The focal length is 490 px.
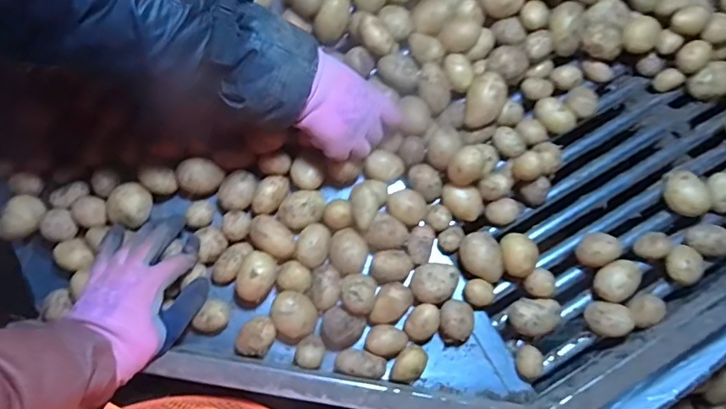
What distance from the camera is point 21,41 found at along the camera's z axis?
375 millimetres

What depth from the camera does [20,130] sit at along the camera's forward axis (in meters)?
0.609

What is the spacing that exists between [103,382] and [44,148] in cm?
32.4

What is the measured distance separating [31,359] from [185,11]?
30.2 centimetres

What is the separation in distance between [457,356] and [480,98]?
0.293 metres

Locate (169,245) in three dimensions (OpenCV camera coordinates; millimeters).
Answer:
(-215, 45, 544)

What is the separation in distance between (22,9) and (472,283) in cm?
47.6

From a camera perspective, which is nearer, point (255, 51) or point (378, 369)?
point (255, 51)

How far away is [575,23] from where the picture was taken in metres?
0.586

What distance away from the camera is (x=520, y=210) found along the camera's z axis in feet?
1.923

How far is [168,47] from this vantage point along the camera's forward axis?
398 millimetres

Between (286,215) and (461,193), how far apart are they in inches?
7.94

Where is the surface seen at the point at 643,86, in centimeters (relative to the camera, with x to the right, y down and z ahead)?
(35.7, -15.1, 62.5)

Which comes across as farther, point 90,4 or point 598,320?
point 598,320

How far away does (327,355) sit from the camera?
0.539 m

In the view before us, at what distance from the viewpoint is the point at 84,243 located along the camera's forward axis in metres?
0.556

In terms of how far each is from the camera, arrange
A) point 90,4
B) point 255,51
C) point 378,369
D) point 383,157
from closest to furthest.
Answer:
point 90,4
point 255,51
point 378,369
point 383,157

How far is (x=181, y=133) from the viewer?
59.4 cm

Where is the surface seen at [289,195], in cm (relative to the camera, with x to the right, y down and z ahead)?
(-8.6, -1.1, 57.3)

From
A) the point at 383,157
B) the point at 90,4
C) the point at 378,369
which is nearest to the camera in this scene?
the point at 90,4

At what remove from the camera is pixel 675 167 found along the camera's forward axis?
60.5 cm

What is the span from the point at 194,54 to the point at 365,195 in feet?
0.740

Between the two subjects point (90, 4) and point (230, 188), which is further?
point (230, 188)
